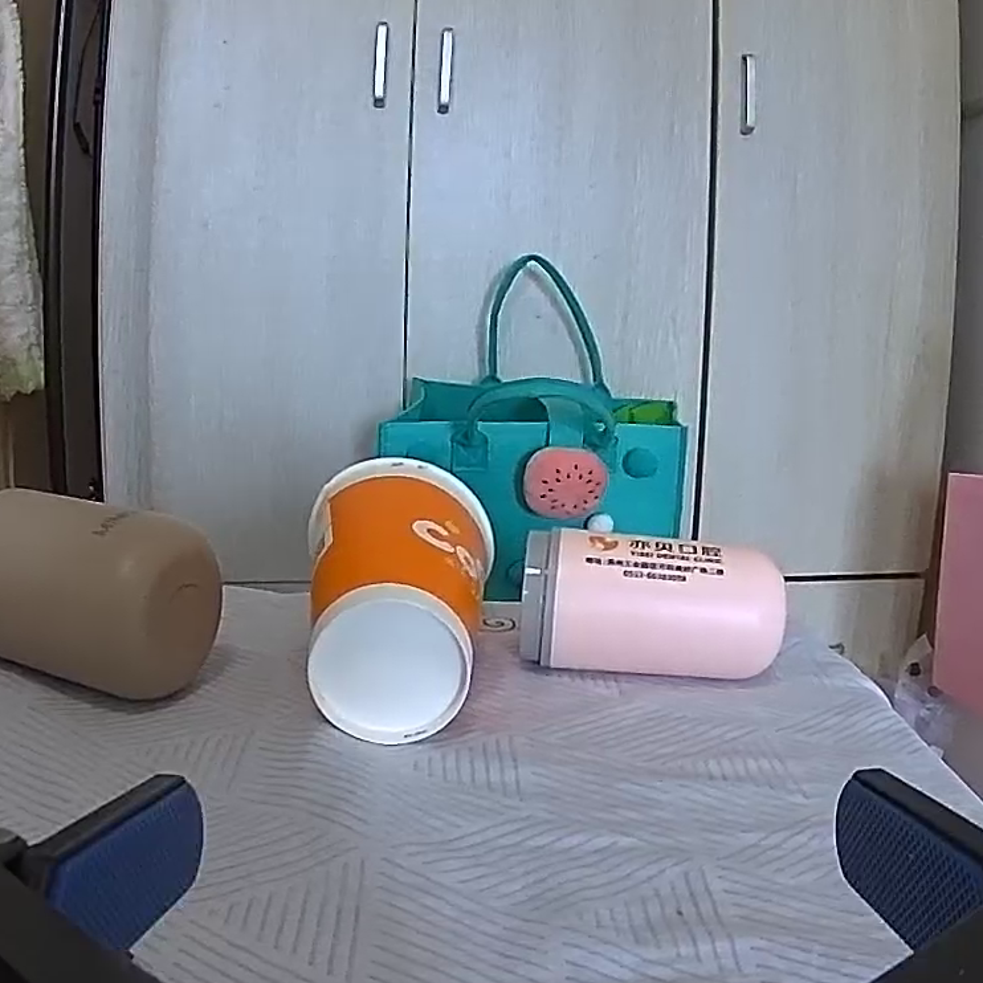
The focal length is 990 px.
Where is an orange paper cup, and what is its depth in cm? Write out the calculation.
Position in the image: (404, 547)
Endpoints: (312, 600), (480, 601)
Apparent size = √((480 − 312)² + (601 − 600)²) = 168 px
Actual size ≈ 6.3 cm
Depth = focal length × actual size / apparent size = 990 × 6.3 / 168 = 37.1 cm
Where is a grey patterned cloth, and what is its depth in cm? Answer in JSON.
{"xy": [603, 864], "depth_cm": 27.9}
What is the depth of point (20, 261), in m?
0.923
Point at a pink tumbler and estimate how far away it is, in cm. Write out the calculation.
Position in the image: (610, 600)
Endpoints: (522, 596), (784, 613)
Apparent size = √((784 − 522)² + (613 − 596)²) = 263 px
Actual size ≈ 11.1 cm
Depth = focal length × actual size / apparent size = 990 × 11.1 / 263 = 41.8 cm
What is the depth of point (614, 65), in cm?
100.3
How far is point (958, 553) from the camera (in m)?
0.995
